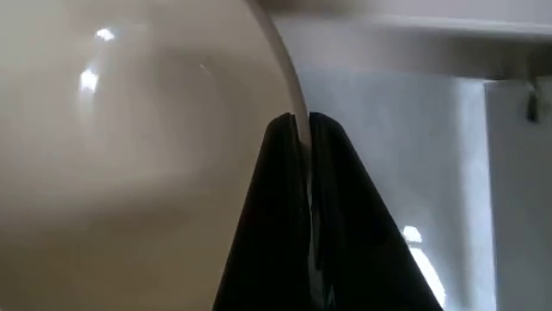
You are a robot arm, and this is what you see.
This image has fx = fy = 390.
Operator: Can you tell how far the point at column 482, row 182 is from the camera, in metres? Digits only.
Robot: 0.568
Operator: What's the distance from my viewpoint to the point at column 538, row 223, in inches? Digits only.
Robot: 14.7
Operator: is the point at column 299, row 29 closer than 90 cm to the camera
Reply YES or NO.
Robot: YES
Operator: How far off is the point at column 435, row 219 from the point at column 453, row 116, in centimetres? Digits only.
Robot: 15.6
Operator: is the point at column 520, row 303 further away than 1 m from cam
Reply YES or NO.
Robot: NO
